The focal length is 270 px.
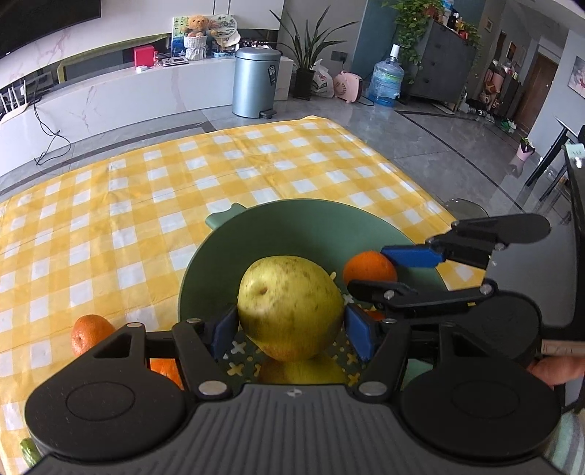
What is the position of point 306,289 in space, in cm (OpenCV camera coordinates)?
(0.6, 2.2, 12.9)

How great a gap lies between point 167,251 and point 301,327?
0.681 ft

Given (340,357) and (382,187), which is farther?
(382,187)

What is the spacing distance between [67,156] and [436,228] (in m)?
1.62

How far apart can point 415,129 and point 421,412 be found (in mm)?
2208

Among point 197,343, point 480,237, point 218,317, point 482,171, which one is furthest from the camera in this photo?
point 482,171

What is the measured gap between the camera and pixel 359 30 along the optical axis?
5.799ft

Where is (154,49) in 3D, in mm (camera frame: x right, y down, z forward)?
(-813, -1133, 1129)

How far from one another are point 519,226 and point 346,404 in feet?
0.58

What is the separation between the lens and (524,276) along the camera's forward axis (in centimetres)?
11.0

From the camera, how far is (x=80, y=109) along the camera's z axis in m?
1.00

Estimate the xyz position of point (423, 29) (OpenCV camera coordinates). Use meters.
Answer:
(1.181, -1.966, 1.688)

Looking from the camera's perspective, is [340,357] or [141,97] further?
[141,97]

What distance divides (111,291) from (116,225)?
9.6 cm

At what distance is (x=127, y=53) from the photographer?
3.686ft

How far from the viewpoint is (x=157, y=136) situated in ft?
3.95

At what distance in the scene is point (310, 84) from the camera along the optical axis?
175.2 cm

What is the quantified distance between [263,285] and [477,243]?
14.4cm

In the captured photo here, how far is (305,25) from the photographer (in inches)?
60.75

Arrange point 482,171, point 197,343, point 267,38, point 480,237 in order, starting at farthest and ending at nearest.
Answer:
point 482,171 > point 267,38 > point 480,237 > point 197,343

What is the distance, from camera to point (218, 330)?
0.352ft

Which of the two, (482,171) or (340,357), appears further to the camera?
(482,171)

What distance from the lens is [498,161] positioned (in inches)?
77.72
